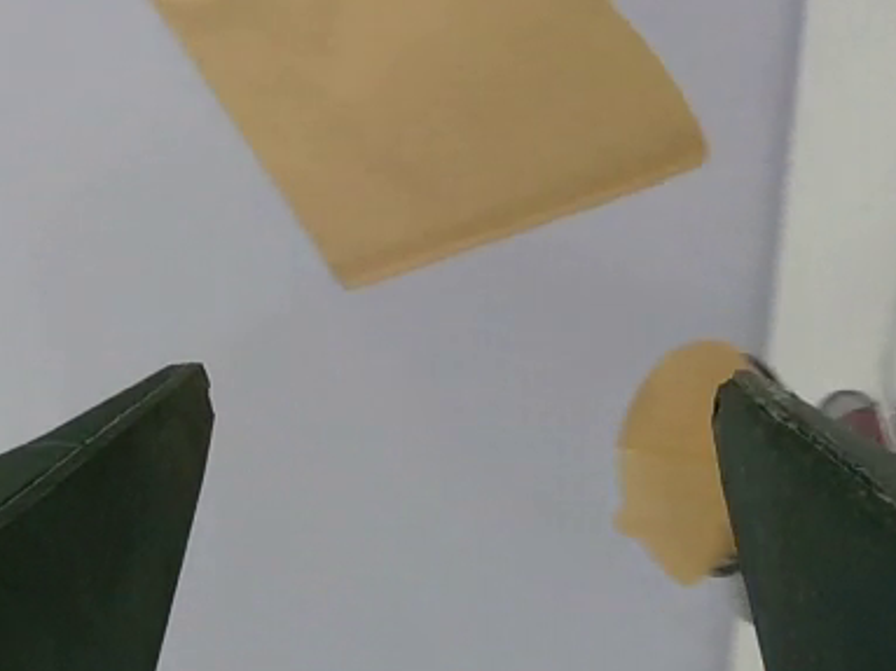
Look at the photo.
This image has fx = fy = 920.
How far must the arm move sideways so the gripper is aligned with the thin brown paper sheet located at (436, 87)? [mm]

left 5 mm

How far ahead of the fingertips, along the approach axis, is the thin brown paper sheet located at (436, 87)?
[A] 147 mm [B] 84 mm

B

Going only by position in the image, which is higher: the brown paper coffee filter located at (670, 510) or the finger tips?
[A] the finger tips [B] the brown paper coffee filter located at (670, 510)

A

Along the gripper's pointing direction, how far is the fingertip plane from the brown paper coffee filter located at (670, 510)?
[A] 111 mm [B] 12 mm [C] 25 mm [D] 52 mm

A

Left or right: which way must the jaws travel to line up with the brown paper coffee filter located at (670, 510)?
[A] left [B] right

B

